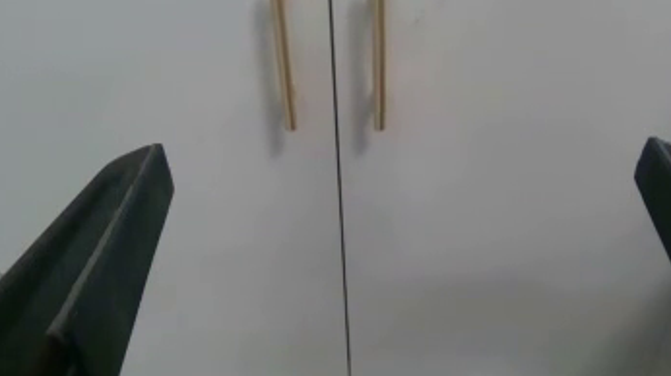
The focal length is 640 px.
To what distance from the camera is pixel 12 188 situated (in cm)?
66.5

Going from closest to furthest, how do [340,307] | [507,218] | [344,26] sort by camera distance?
[344,26], [507,218], [340,307]

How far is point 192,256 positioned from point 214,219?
6.3 centimetres

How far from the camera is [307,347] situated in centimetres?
81.8

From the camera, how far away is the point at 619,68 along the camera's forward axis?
554 millimetres

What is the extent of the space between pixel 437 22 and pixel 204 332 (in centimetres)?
48.8

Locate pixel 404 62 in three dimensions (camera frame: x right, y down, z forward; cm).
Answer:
(6.0, -11.0, 55.9)

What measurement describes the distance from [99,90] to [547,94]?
0.410 m

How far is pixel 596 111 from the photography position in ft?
1.909

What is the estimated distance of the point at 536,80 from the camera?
1.849 ft

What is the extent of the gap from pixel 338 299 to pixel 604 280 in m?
0.312

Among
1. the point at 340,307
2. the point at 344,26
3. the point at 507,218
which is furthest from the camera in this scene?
the point at 340,307

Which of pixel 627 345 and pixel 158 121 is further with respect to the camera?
pixel 627 345

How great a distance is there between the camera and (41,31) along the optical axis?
554mm

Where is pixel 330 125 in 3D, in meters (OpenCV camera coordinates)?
(-0.006, -0.059, 0.603)

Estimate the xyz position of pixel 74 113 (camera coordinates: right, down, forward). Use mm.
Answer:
(-246, -70, 604)

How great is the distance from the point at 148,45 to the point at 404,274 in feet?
1.215

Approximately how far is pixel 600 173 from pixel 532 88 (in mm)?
130

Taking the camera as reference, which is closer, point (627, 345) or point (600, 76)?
point (600, 76)

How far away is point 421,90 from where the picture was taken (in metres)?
0.575

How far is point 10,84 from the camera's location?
0.587m

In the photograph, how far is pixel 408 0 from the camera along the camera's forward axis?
52.2cm
